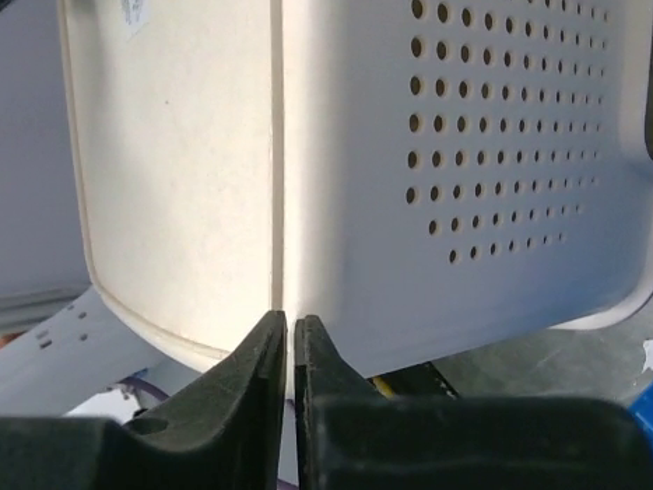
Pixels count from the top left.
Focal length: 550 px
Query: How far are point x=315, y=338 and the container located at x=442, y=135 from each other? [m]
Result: 0.079
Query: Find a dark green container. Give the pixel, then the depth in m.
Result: not found
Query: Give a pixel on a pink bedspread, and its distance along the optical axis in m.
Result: no pink bedspread in view
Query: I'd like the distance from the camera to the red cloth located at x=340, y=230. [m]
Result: no red cloth visible
